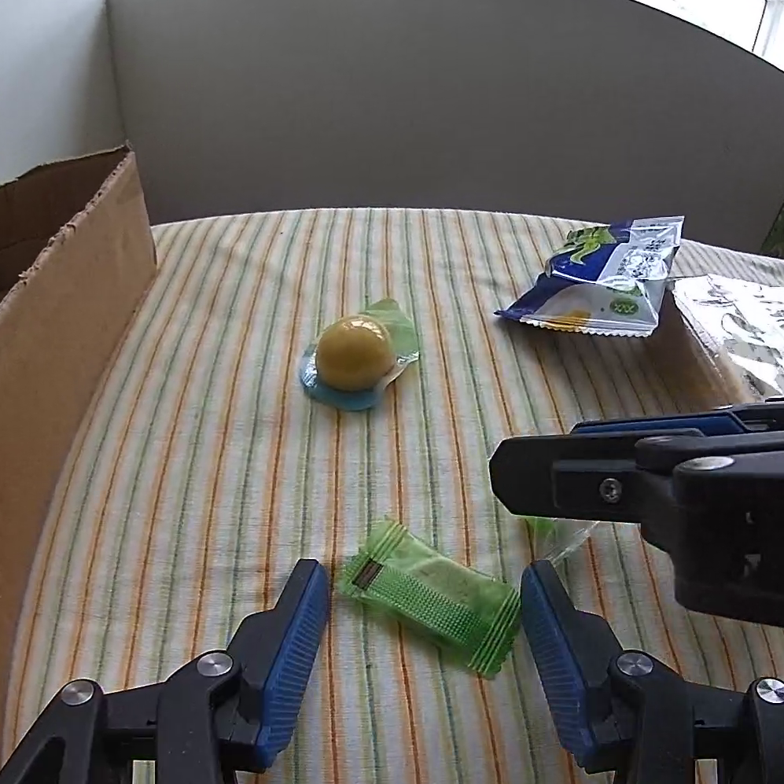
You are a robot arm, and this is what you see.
Operator: If a laser dot intended for the blue-white packet located at (601, 285) fell on the green snack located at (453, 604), would the dot be off to the right or left of where it should be?
Robot: left
Operator: To slide the cardboard box located at (20, 288) toward the centre of the photo, which side of it should you push on, left or right?
Robot: left
Operator: If x-coordinates increased from the right edge toward the left edge, would the green snack have a lower x-coordinate than the blue-white packet located at (601, 285)?
Robot: no
Operator: Between the cardboard box located at (20, 288) and the image centre, which has the larger pixel x-coordinate, the object or the centre?
Robot: the centre
